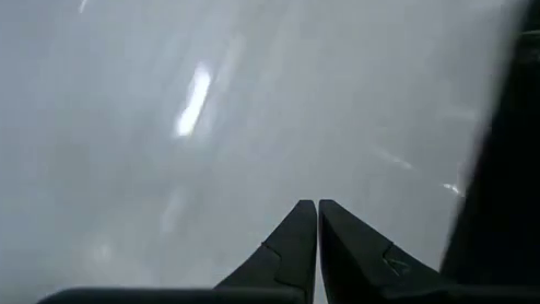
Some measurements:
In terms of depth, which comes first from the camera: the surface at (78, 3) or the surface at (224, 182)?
the surface at (78, 3)
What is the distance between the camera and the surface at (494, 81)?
332 mm
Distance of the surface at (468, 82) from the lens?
319 mm
